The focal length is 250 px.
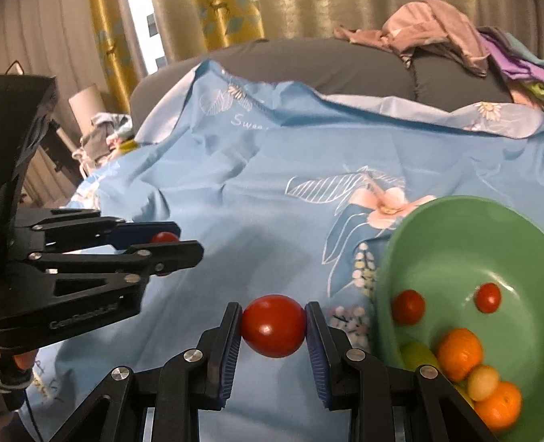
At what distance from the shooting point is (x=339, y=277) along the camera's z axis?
8.49 inches

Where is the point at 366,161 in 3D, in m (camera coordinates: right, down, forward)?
(0.146, -0.096, 0.361)

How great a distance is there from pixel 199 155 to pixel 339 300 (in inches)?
15.22

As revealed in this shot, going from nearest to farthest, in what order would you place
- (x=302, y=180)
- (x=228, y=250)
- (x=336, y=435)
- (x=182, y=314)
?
(x=336, y=435) → (x=182, y=314) → (x=228, y=250) → (x=302, y=180)

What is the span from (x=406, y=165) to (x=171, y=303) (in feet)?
1.21

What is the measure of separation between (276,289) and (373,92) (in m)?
0.47

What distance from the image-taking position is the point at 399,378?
6.1cm

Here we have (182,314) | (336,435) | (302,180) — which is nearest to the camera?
(336,435)

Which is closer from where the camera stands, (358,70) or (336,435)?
(336,435)

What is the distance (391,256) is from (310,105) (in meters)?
0.43

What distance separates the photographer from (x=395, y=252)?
15.4 centimetres

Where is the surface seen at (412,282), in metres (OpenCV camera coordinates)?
(0.124, 0.051, 0.187)

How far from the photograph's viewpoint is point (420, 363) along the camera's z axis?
0.397 ft

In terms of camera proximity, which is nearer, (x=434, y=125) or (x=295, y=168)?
(x=295, y=168)

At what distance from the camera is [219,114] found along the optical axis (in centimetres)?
53.1

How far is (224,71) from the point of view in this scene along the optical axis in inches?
18.67

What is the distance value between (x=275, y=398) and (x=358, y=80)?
566 mm

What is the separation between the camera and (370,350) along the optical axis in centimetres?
13.6

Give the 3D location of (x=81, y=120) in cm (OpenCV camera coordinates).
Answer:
(-90.3, -50.9, 85.5)

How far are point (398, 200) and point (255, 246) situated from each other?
0.593 feet

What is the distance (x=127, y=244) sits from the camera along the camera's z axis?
5.86 inches

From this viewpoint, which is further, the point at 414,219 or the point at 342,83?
the point at 342,83

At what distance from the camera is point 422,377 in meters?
0.06
